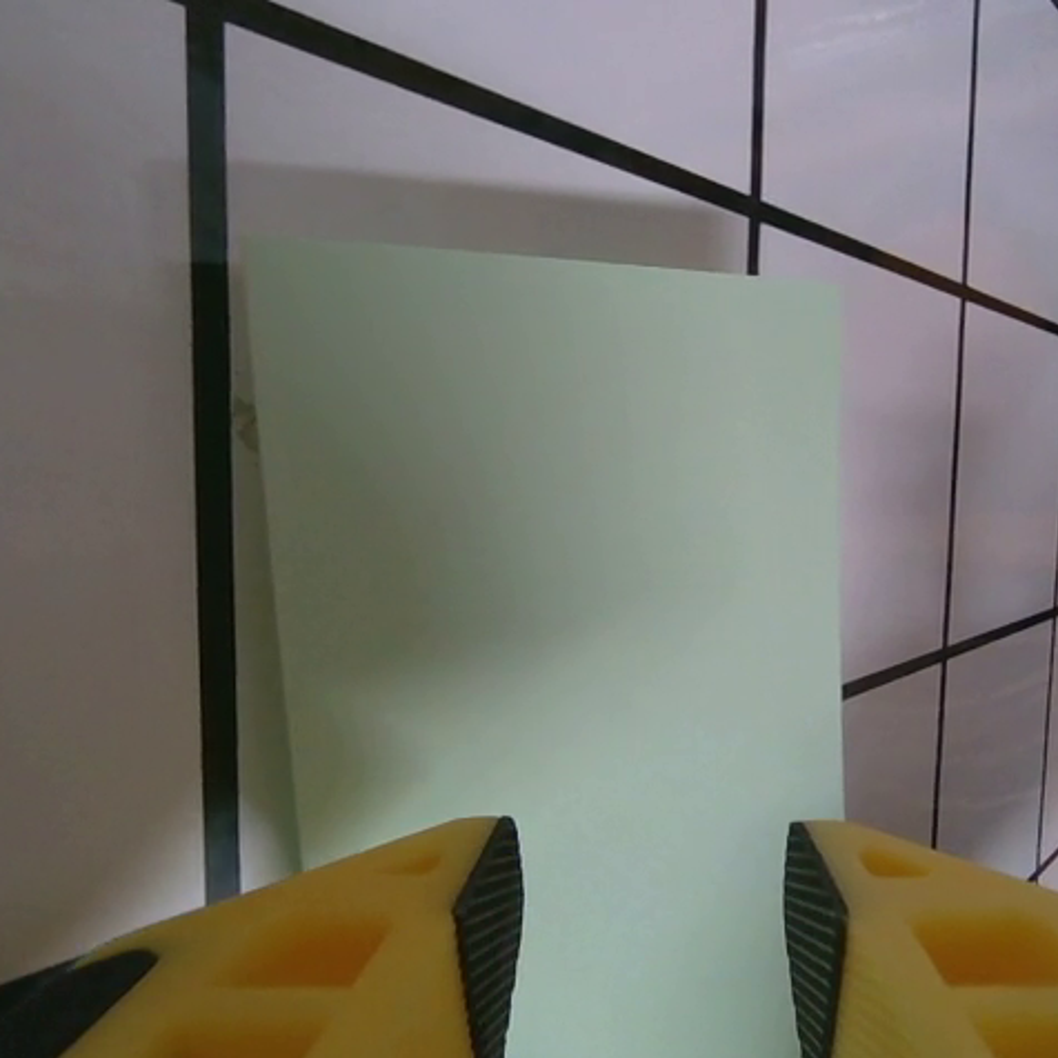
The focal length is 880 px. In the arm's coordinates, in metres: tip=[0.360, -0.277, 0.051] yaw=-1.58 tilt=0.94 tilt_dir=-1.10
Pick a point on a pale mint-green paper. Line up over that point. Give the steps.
Pale mint-green paper: pixel (552, 476)
Where the gripper would land: (467, 791)
Gap right in the image ~ 0.013 m
Gap up in the image ~ 0.041 m
Image right, in the arm's axes = (cos(yaw), sin(yaw)) = (cos(-1.58), sin(-1.58)) = (-0.009, -1.000)
Image up, in the arm's axes = (-sin(yaw), cos(yaw)) = (1.000, -0.009)
Move = gap right * image right + gap up * image up = 0.013 * (-0.009, -1.000) + 0.041 * (1.000, -0.009) = (0.041, -0.013) m
Goal = tip + move = (0.360, -0.277) + (0.041, -0.013) = (0.401, -0.290) m
Distance to move = sqrt(0.041**2 + (-0.013)**2) = 0.043 m
Lined up already (within 0.02 m)? 0.043 >= 0.02, so no
